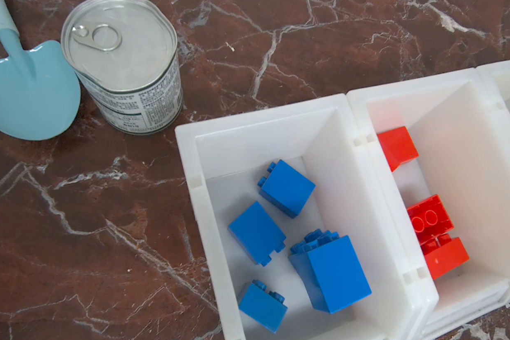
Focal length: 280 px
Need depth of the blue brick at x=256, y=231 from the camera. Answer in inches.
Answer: About 8.9 in.
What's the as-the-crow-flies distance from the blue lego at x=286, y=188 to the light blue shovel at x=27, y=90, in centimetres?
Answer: About 23.1 cm.
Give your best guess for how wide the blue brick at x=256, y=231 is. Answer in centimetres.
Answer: About 3.2 cm.
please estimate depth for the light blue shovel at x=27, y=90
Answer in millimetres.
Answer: About 233 mm.
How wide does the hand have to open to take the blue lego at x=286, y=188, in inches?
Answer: About 1.5 in.
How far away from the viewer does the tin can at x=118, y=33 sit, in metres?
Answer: About 0.201 m.
